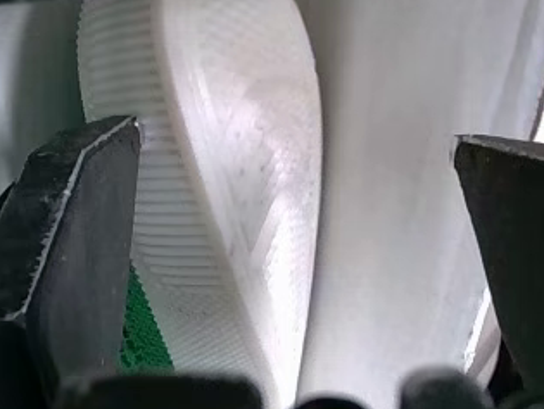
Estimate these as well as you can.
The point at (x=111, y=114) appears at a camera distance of 10.8 cm.
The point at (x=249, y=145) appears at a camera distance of 11.9 cm.
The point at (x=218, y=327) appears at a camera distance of 13.2 cm.
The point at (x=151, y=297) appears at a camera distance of 12.7 cm.
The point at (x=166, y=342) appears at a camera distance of 14.4 cm.
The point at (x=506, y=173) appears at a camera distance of 9.2 cm.
